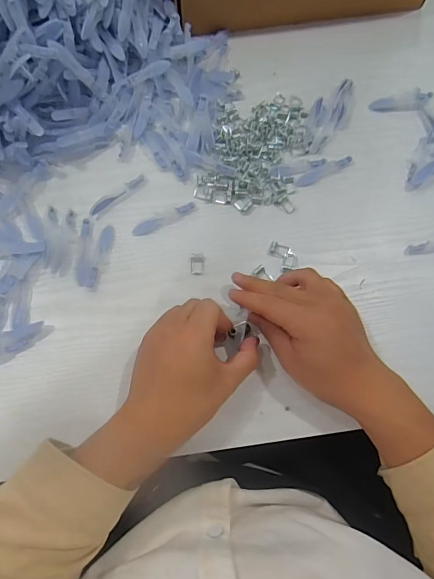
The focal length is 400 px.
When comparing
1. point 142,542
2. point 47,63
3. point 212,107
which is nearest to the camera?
point 142,542

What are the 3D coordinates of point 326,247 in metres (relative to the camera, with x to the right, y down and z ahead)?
(0.126, -0.048, 0.456)

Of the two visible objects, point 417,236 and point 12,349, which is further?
point 417,236

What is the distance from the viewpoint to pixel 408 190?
18.72 inches

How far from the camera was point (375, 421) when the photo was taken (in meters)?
0.351

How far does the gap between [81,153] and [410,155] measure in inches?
15.83

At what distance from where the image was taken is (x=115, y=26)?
1.579ft

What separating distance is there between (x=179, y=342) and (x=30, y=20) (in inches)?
15.78

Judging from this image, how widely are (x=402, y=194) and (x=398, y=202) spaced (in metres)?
0.012

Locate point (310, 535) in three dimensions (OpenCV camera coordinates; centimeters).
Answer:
(8.4, 22.1, 35.8)

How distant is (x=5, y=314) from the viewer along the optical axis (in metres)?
0.418

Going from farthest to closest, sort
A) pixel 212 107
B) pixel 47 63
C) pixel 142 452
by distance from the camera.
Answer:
pixel 212 107 → pixel 47 63 → pixel 142 452

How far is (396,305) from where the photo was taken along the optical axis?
435 mm

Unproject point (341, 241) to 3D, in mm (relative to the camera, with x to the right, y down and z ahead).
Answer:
(143, -55, 458)

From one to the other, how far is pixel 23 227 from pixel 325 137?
14.82 inches

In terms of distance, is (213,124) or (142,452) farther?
(213,124)

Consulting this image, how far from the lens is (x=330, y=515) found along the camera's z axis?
0.429 m

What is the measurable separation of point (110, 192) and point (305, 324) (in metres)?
0.273

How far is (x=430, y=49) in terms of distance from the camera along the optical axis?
21.57 inches

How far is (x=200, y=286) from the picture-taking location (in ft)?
1.434

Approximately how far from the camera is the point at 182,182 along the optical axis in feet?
1.558

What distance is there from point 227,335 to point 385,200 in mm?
249

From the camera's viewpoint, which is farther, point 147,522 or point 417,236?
point 417,236
